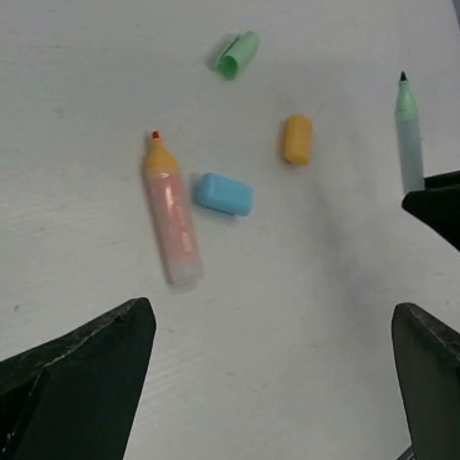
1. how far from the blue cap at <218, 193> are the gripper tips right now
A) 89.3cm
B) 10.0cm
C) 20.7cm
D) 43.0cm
C) 20.7cm
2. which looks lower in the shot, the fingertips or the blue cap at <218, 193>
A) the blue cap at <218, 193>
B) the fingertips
B) the fingertips
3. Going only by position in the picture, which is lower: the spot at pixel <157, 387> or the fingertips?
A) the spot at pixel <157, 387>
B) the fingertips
A) the spot at pixel <157, 387>
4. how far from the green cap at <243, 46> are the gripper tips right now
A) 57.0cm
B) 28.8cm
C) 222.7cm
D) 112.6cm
B) 28.8cm
